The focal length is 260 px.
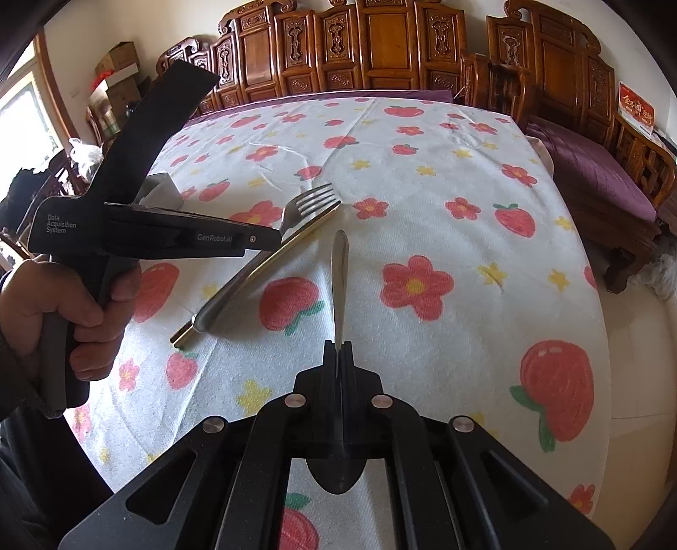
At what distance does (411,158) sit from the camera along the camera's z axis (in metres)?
0.300

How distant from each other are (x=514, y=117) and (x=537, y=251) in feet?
2.038

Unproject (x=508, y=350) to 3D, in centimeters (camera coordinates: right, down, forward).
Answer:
(11.8, 4.5, 14.8)

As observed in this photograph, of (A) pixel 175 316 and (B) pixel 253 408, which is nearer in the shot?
(B) pixel 253 408

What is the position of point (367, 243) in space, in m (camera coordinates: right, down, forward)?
(0.027, -0.036, 0.222)

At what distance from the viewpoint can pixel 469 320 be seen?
6.57 inches

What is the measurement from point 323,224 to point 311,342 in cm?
11.9

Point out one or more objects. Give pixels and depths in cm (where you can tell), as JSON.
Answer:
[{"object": "fork", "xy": [311, 205], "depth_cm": 24.7}, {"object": "steel spoon", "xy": [339, 271]}, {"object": "purple-cushioned bench", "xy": [593, 169]}]

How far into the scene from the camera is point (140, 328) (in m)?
0.205

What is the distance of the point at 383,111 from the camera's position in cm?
42.7

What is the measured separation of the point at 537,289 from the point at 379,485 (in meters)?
0.188

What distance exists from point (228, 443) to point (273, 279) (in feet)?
0.527

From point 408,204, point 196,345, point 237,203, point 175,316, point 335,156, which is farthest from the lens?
point 335,156

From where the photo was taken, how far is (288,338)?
180 millimetres

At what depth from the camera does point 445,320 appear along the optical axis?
170 mm

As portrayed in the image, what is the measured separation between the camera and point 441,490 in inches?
1.64

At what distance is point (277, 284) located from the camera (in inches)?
8.23

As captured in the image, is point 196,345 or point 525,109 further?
point 525,109
